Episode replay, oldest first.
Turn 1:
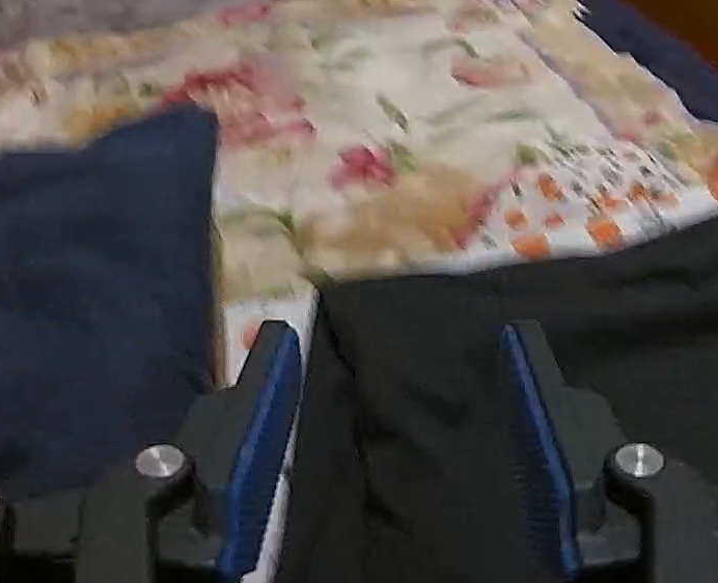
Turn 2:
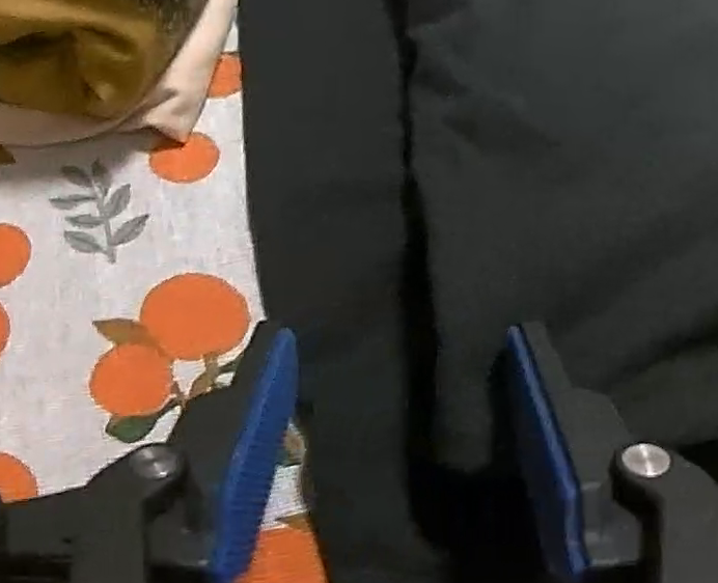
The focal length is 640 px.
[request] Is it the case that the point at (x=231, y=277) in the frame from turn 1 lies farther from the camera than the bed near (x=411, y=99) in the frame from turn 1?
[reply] no
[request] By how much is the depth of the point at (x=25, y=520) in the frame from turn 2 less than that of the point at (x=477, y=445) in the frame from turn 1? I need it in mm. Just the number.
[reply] 176
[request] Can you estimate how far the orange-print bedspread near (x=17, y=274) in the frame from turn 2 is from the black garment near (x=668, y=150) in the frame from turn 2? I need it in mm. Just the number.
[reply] 182
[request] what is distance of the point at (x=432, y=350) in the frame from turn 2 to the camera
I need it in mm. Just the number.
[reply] 135
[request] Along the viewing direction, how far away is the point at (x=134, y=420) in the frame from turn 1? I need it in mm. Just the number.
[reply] 166
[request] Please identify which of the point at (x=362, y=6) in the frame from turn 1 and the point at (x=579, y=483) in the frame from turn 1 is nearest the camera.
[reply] point at (x=579, y=483) in the frame from turn 1
